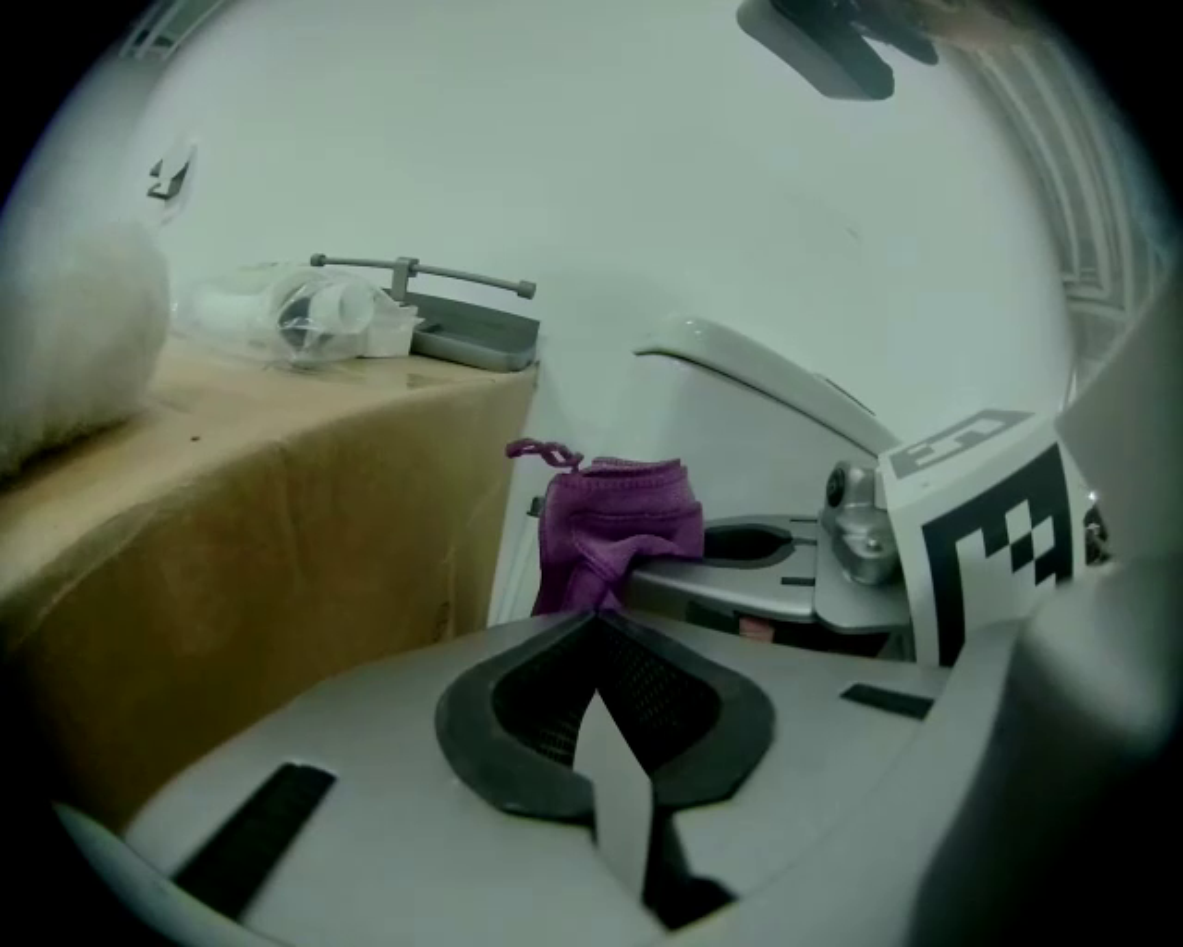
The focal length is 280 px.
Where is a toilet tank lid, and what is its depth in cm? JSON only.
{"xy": [705, 343], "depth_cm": 14.0}
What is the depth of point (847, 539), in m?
0.082
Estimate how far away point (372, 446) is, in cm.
7.2
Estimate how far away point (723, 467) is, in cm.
16.9
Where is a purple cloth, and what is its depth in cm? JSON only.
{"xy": [614, 511], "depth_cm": 11.9}
